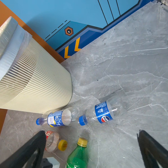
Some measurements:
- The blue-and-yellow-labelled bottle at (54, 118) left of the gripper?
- yes
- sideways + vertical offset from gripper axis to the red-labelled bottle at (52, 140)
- Approximately 142 mm to the left and 251 mm down.
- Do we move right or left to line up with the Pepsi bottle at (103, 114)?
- I'd say right.
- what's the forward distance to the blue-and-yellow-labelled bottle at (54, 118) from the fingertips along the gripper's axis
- I'd say 200 mm.
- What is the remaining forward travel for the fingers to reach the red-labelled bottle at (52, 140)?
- Approximately 159 mm.
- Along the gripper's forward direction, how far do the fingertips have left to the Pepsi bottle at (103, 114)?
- Looks like 144 mm.
